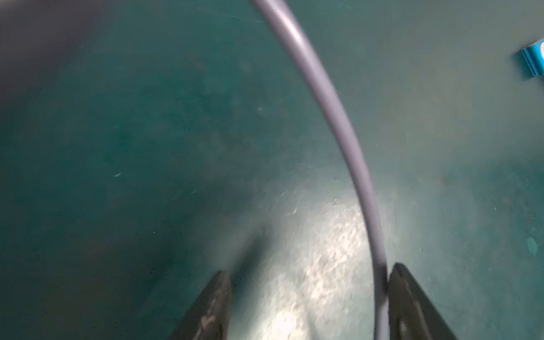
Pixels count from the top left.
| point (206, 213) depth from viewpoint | 13.8 centimetres |
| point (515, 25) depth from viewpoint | 23.3 centimetres |
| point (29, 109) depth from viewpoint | 12.2 centimetres |
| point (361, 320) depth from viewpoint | 15.6 centimetres |
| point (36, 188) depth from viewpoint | 12.1 centimetres |
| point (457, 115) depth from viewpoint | 19.6 centimetres |
